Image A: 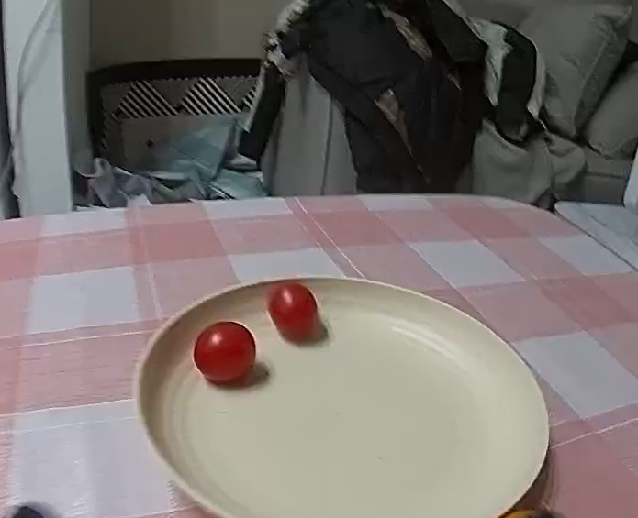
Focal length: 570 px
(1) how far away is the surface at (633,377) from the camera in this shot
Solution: Approx. 326 millimetres.
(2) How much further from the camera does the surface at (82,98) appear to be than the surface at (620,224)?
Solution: Approx. 464 millimetres.
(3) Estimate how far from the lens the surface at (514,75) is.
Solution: Approx. 1170 millimetres.
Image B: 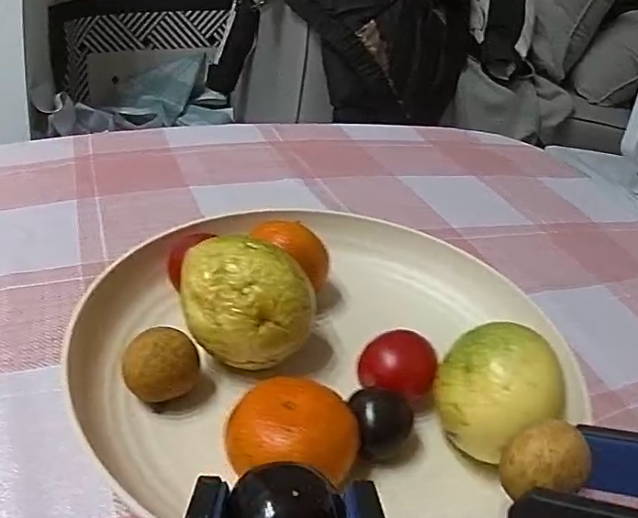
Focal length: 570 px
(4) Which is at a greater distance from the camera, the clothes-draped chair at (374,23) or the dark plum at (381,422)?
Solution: The clothes-draped chair.
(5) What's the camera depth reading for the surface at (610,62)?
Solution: Approx. 1307 millimetres.
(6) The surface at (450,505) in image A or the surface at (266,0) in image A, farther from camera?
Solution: The surface at (266,0) in image A.
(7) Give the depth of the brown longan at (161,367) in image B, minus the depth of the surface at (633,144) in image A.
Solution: -1215 millimetres.
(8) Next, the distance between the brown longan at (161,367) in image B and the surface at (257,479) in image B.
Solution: Approx. 81 millimetres.
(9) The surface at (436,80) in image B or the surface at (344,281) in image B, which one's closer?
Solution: The surface at (344,281) in image B.
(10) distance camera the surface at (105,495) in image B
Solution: Approx. 160 millimetres.
